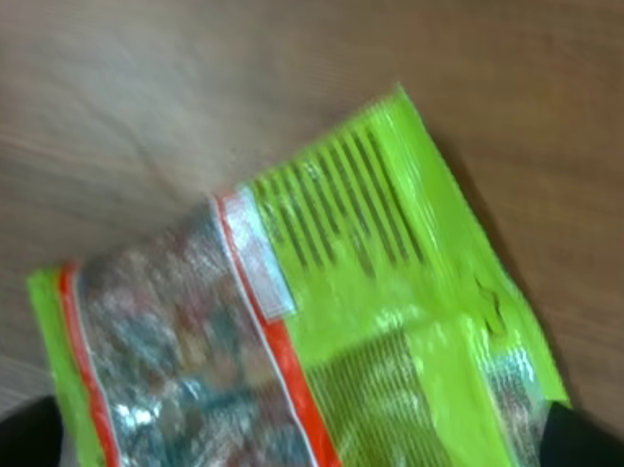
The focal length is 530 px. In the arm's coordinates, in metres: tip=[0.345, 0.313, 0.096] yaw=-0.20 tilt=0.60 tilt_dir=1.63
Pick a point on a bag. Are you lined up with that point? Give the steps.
Bag: at (307, 379)
Spot straight below the gripper: (348, 367)
Error right in the image ≈ -0.015 m
Error up in the image ≈ -0.005 m
Image right, in the arm's axes = (cos(yaw), sin(yaw)) = (cos(-0.20), sin(-0.20)) = (0.980, -0.199)
Image up, in the arm's axes = (-sin(yaw), cos(yaw)) = (0.199, 0.980)
Move = error right * image right + error up * image up = -0.015 * (0.980, -0.199) + (-0.005) * (0.199, 0.980) = (-0.016, -0.002) m
New position = tip + move = (0.345, 0.313) + (-0.016, -0.002) = (0.329, 0.311) m
Length of the move = sqrt((-0.016)^2 + (-0.002)^2) = 0.016 m
Lined up (within 0.02 m)? 0.016 < 0.02, so yes
